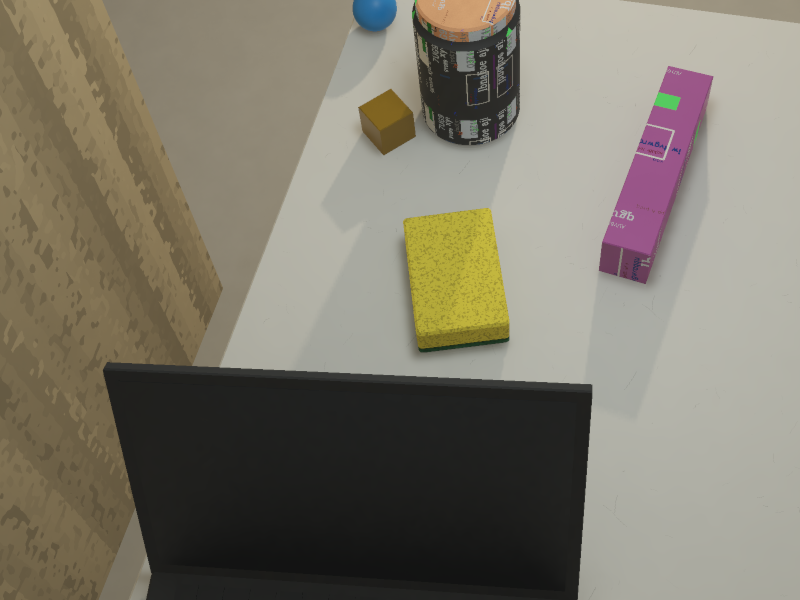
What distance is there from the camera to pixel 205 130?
2.036m

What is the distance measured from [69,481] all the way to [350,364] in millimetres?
687

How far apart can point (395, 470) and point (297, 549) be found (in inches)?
4.24

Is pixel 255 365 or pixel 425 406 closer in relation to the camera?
pixel 425 406

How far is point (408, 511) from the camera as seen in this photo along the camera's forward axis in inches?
30.07

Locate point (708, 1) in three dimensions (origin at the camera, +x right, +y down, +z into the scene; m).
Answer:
(0.560, -0.542, 2.089)

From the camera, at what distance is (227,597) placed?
2.678 feet

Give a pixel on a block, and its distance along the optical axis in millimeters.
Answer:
(387, 121), 997 millimeters

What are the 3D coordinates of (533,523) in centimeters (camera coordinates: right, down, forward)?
(8.8, 14.7, 75.6)

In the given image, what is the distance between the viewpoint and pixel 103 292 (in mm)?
1456

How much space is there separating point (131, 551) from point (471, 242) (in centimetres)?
93.4

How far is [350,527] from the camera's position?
77.9 centimetres

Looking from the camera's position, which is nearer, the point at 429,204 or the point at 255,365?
the point at 255,365

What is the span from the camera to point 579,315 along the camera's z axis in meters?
0.923

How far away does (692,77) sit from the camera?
98.2 cm

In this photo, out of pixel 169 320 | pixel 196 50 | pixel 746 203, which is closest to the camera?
pixel 746 203

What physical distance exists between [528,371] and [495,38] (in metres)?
0.265

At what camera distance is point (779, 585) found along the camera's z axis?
80.0cm
